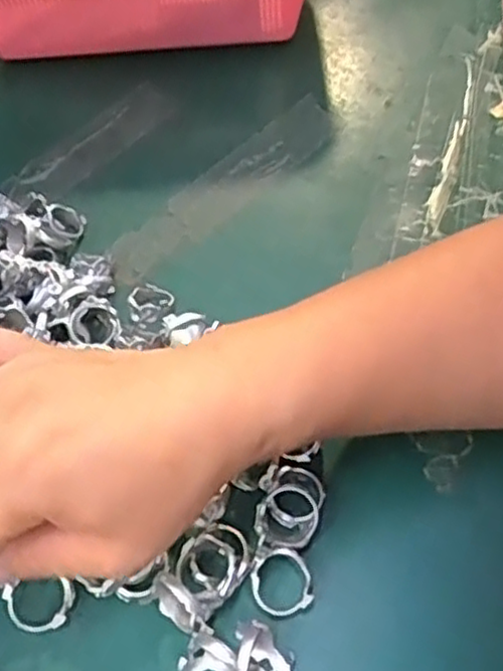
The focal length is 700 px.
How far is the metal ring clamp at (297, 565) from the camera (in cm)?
28.6
